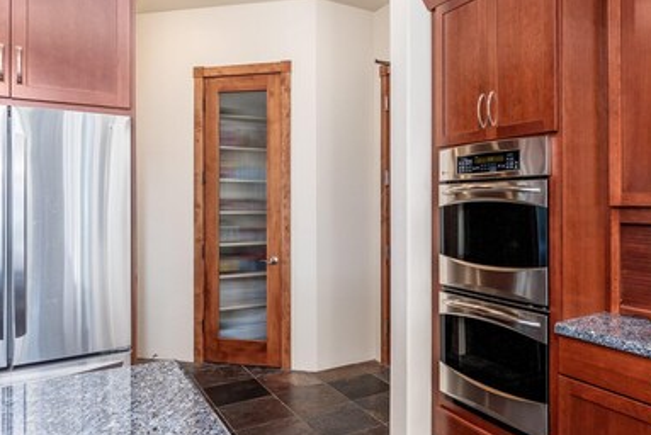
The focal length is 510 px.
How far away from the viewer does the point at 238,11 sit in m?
4.21

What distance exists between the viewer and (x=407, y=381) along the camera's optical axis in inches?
105

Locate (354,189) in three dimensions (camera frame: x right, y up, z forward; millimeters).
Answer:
(257, 239, 4228)

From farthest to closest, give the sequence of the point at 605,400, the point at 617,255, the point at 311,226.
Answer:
the point at 311,226 → the point at 617,255 → the point at 605,400

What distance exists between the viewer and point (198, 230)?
14.2 feet

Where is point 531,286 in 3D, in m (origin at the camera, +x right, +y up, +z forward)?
(0.87, -0.29, 2.07)

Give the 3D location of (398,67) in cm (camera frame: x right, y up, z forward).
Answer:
(40, 81, 265)

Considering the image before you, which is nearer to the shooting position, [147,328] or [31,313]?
[31,313]

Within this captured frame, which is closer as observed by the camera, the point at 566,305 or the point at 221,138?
the point at 566,305

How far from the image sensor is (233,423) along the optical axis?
3.28m

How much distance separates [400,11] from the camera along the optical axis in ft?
8.58

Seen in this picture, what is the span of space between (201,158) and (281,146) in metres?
0.68

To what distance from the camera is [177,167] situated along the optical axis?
4.36 m

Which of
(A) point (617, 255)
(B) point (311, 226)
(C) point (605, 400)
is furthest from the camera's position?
(B) point (311, 226)

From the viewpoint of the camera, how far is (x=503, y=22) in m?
2.18

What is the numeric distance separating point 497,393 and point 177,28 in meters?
3.74

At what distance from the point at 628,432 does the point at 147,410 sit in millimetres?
1611

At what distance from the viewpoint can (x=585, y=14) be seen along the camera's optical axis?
1980mm

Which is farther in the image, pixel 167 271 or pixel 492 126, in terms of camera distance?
pixel 167 271

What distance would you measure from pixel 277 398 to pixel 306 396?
0.20m

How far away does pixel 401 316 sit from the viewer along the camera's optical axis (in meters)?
2.68

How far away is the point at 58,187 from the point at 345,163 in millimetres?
2254

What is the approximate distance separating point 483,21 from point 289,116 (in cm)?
209
